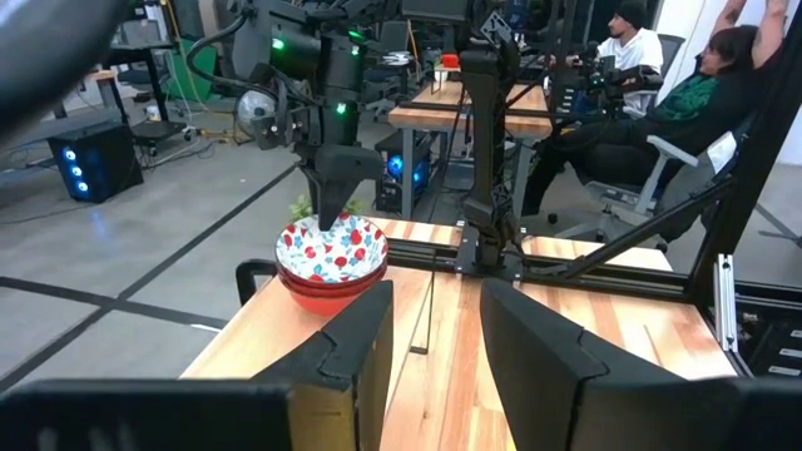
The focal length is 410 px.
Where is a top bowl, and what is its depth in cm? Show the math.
Pixel: (335, 256)
Edge pixels: (276, 253), (388, 244)
Size in pixels = sqrt((388 - 276)**2 + (253 - 244)**2) = 112 px
Real size ~ 12.0 cm
Depth = focal length * real size / size in pixels = 410 * 12.0 / 112 = 43.9 cm
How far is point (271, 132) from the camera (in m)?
0.40
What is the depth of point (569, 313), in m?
0.69
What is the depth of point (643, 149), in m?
1.84
